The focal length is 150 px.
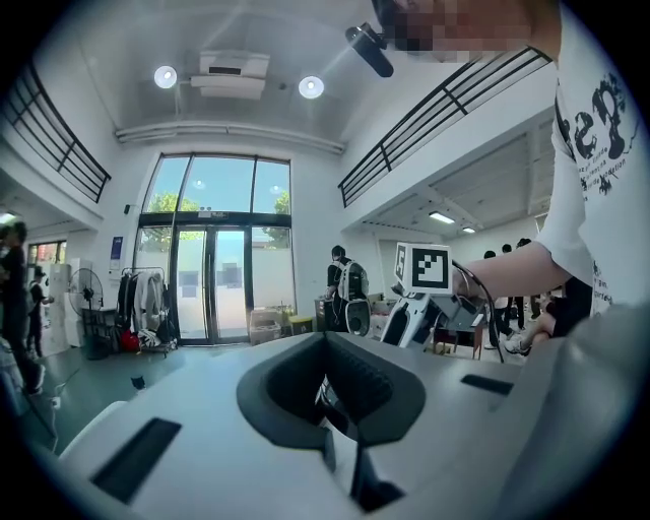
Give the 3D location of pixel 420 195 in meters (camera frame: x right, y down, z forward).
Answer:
(2.142, -1.406, 2.984)

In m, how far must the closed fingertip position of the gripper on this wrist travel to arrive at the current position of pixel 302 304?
4.104

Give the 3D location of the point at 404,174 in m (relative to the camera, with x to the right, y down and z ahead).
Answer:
(1.614, -1.711, 2.699)

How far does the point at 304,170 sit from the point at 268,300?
415.7cm

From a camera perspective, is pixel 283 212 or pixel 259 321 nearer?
pixel 259 321

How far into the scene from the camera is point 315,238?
4.417 metres

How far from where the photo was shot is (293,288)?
409.8 cm

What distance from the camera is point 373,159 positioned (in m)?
3.527

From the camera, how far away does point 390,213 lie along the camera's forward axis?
437.7cm

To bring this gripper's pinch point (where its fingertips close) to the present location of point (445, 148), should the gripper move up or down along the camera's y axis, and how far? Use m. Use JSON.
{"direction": "up", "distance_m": 1.902}

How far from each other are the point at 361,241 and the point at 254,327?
3.992 meters

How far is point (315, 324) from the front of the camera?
11.453 feet

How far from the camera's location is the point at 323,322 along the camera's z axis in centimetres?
305.4

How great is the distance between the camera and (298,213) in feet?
14.240

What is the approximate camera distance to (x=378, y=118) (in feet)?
10.982

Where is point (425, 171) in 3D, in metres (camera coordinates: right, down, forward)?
(1.821, -1.593, 2.301)

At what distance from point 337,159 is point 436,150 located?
13.038 ft

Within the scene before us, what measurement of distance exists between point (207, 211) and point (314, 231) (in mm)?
3018

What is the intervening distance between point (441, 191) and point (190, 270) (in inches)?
258.43

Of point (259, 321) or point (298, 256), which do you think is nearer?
point (259, 321)

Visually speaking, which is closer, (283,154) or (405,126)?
(405,126)

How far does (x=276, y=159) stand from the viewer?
14.929 ft

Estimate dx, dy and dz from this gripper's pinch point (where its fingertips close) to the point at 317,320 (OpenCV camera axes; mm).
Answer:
(-190, 1387, 3287)

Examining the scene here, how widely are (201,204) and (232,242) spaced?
1454 mm

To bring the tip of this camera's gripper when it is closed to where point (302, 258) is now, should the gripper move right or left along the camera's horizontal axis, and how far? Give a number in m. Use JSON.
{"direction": "left", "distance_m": 0.643}
